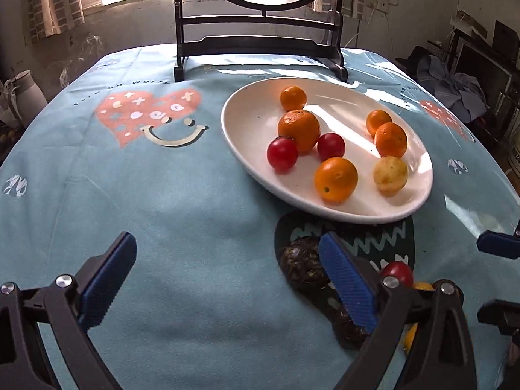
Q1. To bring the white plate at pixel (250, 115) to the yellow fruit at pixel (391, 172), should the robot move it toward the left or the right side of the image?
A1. right

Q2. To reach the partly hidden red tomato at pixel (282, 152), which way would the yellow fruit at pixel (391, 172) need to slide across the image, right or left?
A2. left

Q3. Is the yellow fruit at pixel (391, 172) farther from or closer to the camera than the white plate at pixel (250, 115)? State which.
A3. closer

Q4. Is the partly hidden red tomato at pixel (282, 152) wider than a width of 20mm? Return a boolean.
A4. true

